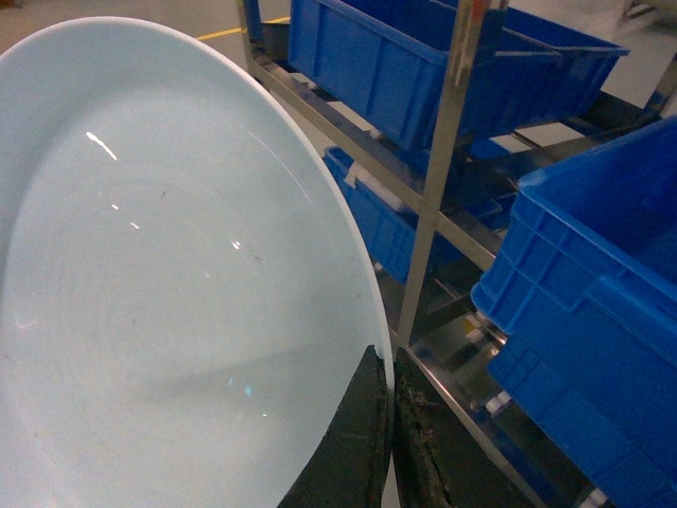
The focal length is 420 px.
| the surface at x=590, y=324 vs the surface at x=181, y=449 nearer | the surface at x=181, y=449 |
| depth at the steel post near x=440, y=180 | 62.2 cm |
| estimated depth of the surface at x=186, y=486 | 13.1 cm |
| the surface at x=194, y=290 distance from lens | 12.7 cm |
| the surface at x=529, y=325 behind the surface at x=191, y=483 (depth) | 31.2 cm |
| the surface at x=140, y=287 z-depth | 13.4 cm |
